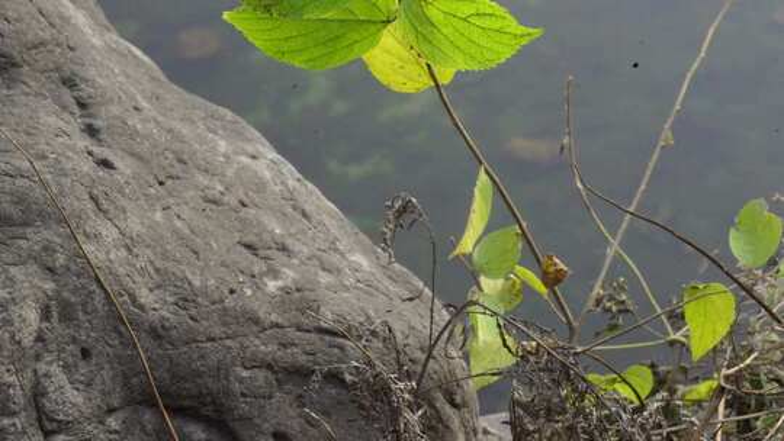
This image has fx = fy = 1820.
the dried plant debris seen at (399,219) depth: 0.98m
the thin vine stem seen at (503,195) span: 0.17m
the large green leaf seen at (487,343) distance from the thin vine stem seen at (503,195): 0.09m
